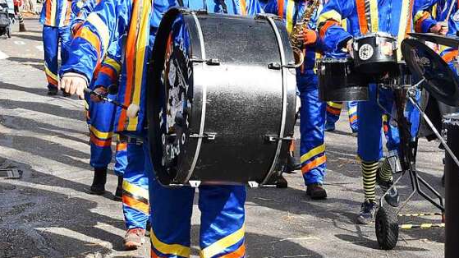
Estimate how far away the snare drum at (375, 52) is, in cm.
634.4
